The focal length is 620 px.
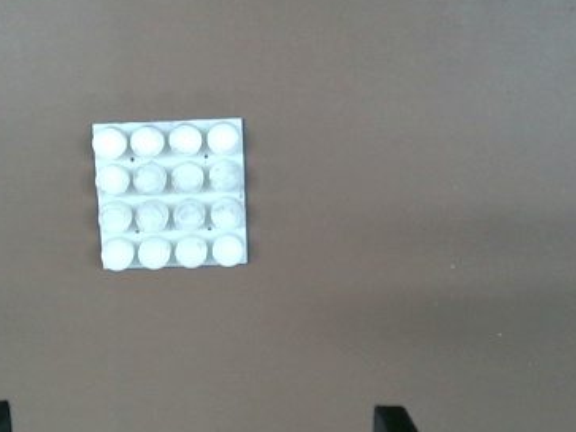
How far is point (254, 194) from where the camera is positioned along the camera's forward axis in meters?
0.54

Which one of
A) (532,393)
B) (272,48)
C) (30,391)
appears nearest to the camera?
(272,48)

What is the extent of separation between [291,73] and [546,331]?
0.33m

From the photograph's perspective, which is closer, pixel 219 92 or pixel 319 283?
pixel 219 92

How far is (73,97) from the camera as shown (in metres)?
0.51

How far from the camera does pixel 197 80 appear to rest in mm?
517

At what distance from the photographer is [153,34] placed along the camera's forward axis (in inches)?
19.90

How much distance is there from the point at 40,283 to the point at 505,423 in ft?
1.47

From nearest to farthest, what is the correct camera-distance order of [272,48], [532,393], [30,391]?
[272,48] < [30,391] < [532,393]

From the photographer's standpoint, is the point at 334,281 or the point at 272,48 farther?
the point at 334,281

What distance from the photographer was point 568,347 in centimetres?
58.8

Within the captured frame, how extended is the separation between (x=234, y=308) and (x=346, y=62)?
238 mm

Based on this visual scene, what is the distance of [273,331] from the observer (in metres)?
0.56

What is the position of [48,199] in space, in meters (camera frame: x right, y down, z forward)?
(-0.211, -0.015, 0.525)

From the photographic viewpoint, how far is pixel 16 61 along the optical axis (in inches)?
19.67

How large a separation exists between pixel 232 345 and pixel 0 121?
0.935 feet

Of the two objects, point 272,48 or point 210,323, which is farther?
point 210,323

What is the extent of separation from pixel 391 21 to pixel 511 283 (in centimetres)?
25.7

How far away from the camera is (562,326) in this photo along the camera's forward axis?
584 mm

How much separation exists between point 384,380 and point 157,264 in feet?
0.77

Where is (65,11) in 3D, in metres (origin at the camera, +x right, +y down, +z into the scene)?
(-0.186, -0.171, 0.495)

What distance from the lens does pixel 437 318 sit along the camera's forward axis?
57.3 cm

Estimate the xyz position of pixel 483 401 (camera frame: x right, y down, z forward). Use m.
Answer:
(0.180, 0.172, 0.591)
